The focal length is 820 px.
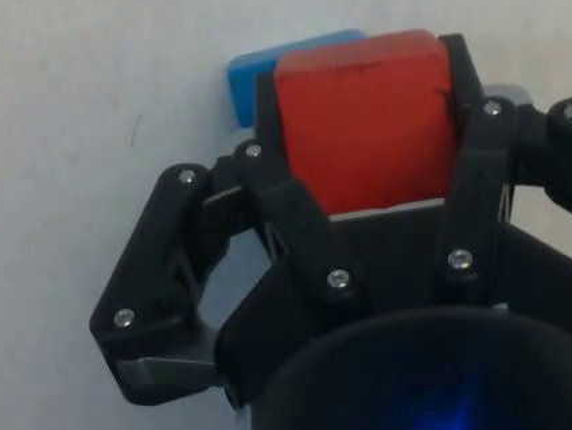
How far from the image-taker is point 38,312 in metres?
0.350

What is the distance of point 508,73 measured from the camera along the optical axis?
323mm

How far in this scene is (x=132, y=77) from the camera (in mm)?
322

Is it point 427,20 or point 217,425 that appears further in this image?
point 217,425

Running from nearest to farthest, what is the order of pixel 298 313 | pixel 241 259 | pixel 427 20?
pixel 298 313 → pixel 427 20 → pixel 241 259

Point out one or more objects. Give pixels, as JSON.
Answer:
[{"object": "blue cube", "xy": [248, 82]}, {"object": "red cube", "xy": [369, 121]}]

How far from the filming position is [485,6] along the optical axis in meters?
0.315

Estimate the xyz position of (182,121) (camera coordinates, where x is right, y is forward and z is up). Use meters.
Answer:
(-0.042, 0.327, 0.037)

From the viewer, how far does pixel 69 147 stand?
330mm

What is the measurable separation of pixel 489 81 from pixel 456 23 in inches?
1.04

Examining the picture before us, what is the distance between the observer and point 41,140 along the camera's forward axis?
32.9cm

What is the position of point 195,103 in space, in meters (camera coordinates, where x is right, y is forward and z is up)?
(-0.036, 0.325, 0.045)

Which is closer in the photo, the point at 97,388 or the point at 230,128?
the point at 230,128

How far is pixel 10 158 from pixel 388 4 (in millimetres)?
163

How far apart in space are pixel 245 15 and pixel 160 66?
0.039 m

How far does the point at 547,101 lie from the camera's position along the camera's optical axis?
32.6 centimetres

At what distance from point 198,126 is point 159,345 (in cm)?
18.2

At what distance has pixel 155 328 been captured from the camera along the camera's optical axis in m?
0.154
